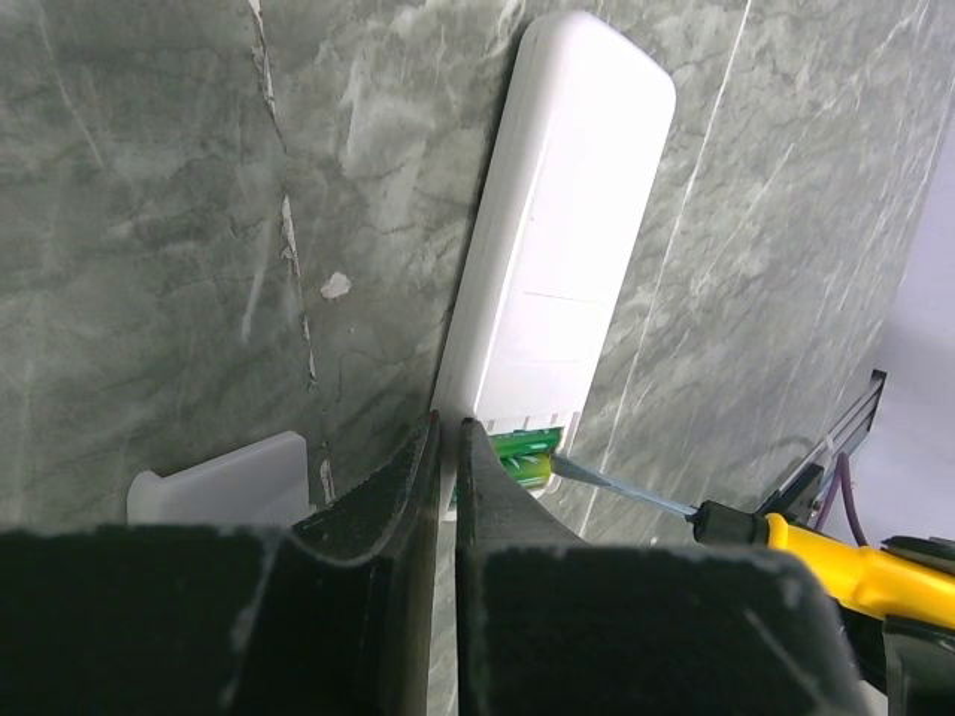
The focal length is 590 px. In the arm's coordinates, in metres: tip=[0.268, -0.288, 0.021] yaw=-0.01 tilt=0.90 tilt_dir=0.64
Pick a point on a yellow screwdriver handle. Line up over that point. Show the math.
Yellow screwdriver handle: at (873, 582)
Spot straight below the gripper: (420, 414)
Error right in the picture ≈ 0.080 m
Error up in the picture ≈ -0.045 m
Picture right, in the arm's axes = (cos(yaw), sin(yaw)) = (cos(-0.01), sin(-0.01)) = (1.000, -0.010)
Picture up, in the arm's axes = (-sin(yaw), cos(yaw)) = (0.010, 1.000)
Move = error right × picture right + error up × picture up = 0.080 × (1.000, -0.010) + (-0.045) × (0.010, 1.000) = (0.080, -0.046) m
Goal = tip + move = (0.268, -0.288) + (0.080, -0.046) = (0.348, -0.334) m
Length of the move = √(0.080² + (-0.046)²) = 0.092 m
Lined up to begin with (within 0.02 m)? 0.092 ≥ 0.02, so no
